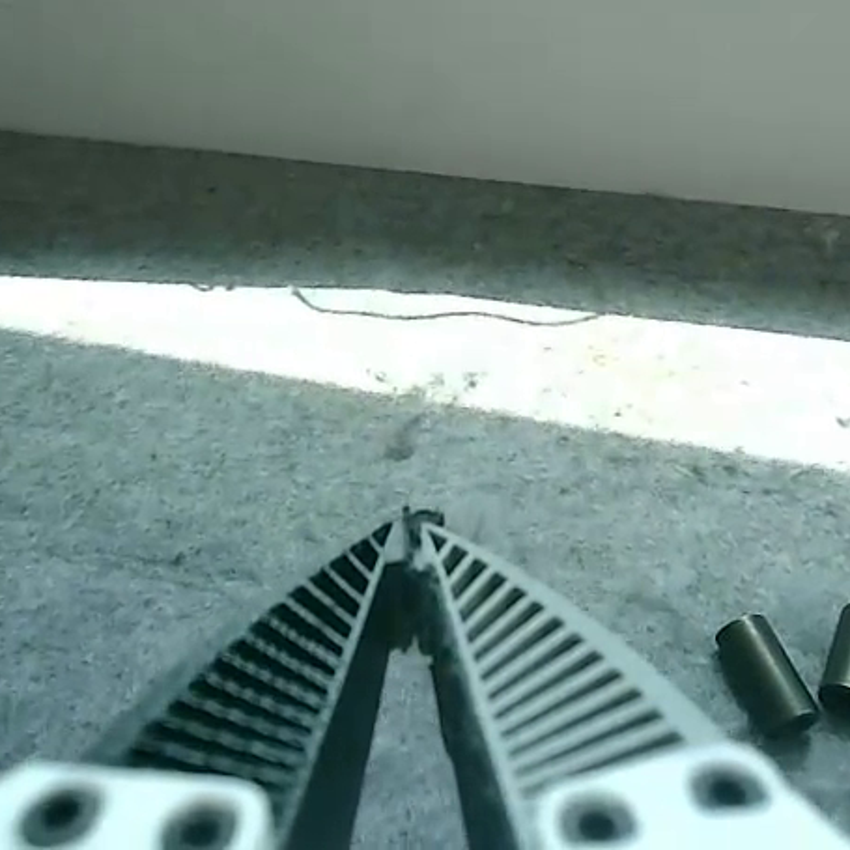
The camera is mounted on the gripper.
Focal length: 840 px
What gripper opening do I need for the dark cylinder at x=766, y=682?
Roughly 1.9 cm.

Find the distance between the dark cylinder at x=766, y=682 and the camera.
About 25.5 cm from the camera.

